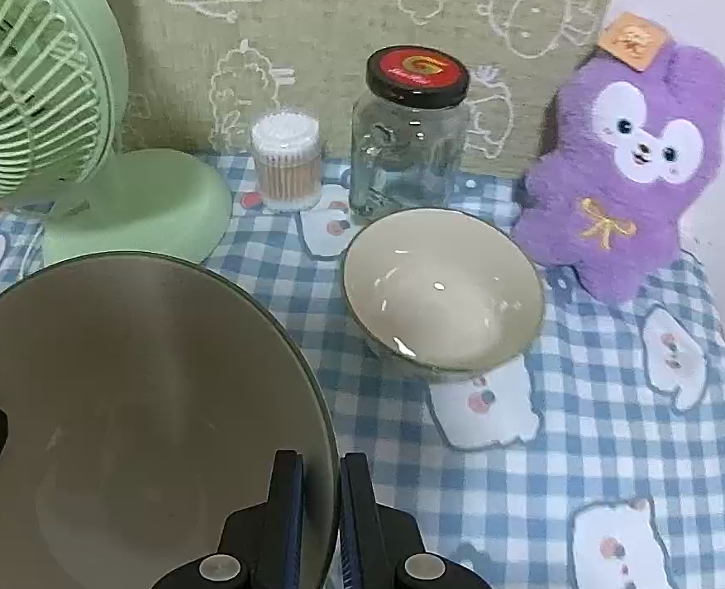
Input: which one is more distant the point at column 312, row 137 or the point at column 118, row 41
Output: point at column 312, row 137
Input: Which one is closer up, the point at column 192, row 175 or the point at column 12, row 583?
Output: point at column 12, row 583
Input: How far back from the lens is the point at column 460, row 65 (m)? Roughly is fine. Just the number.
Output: 0.33
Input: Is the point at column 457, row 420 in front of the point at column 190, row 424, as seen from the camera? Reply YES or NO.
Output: NO
